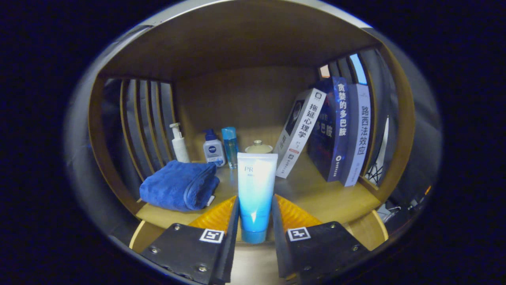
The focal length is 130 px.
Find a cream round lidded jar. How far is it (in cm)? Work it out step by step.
Position in the image: (259, 148)
Edges: (248, 146), (272, 147)
Apparent size = √((272 - 248)² + (147 - 146)²) = 24 px
Physical size ≈ 7.1 cm
Distance = focal length × physical size / apparent size = 130 × 7.1 / 24 = 38.5 cm
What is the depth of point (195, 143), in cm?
44.7
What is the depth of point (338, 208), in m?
0.18
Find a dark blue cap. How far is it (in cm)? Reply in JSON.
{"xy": [210, 135], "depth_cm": 37.2}
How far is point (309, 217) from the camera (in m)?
0.08
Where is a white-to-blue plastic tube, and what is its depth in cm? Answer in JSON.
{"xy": [256, 190], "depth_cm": 12.4}
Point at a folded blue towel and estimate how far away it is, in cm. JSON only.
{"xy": [180, 185], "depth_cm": 20.8}
